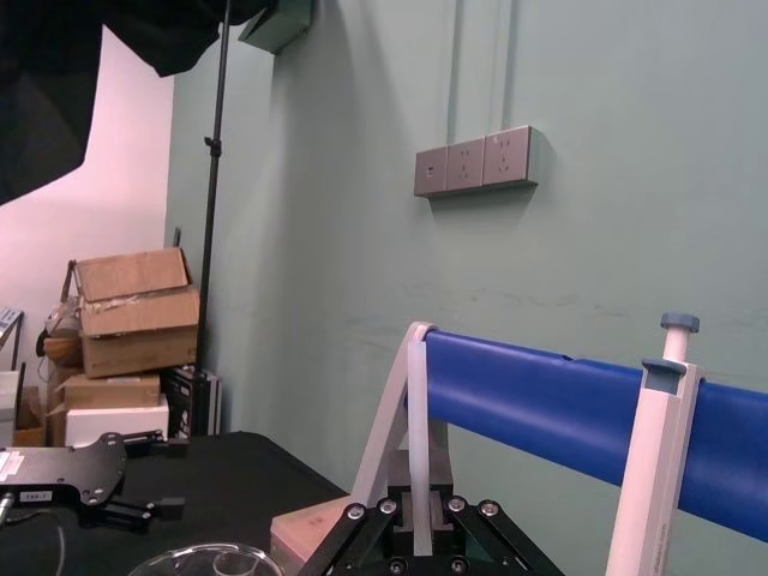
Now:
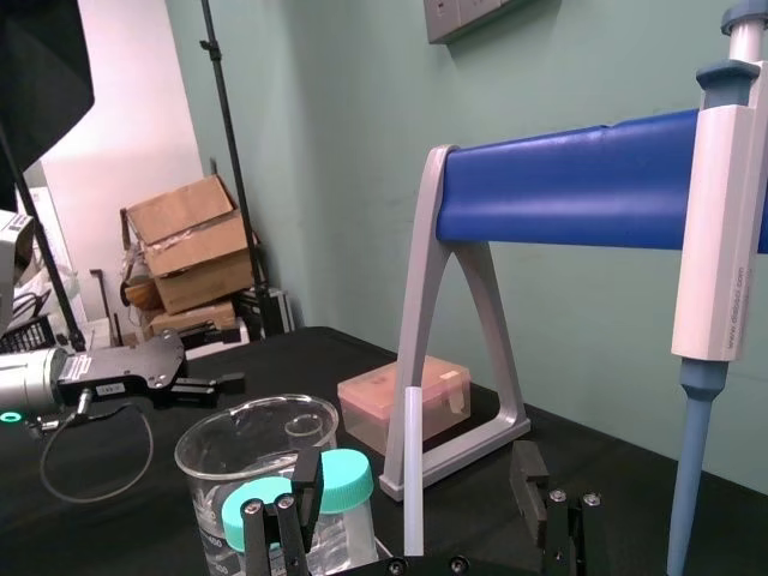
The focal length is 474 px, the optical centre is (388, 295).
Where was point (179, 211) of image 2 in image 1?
[131, 275]
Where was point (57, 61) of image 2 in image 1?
[59, 120]
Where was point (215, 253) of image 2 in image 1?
[157, 325]
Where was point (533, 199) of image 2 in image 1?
[498, 400]
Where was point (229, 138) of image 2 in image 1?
[208, 226]
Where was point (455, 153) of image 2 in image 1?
[434, 333]
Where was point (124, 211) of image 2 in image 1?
[73, 263]
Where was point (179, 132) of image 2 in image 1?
[152, 196]
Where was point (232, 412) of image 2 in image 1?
[174, 554]
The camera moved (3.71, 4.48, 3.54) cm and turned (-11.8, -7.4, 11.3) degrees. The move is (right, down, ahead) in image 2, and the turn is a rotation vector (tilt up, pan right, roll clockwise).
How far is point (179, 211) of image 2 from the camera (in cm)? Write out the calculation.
In image 1: (131, 275)
Lens distortion: small
Without the rotation = (131, 275) rotated by (11.8, 7.4, -11.3) degrees = (193, 223)
Shift in x = 193 − 179 = 14 px
Pixels from centre = 193 − 388 = -195 px
Depth = (focal length × move right − pixels from centre × move ahead) ÷ shift = (474 × 3.71 − (-195) × 3.54) ÷ 14 = (1758.54 − (-690.3)) ÷ 14 = 2448.84 ÷ 14 = 174.9 cm
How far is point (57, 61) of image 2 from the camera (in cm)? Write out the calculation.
In image 1: (59, 120)
Lens distortion: small
Without the rotation = (59, 120) rotated by (11.8, 7.4, -11.3) degrees = (83, 85)
Shift in x = 83 − 57 = 26 px
Pixels from centre = 83 − 388 = -305 px
Depth = (focal length × move right − pixels from centre × move ahead) ÷ shift = (474 × 3.71 − (-305) × 3.54) ÷ 26 = (1758.54 − (-1079.7)) ÷ 26 = 2838.24 ÷ 26 = 109.2 cm
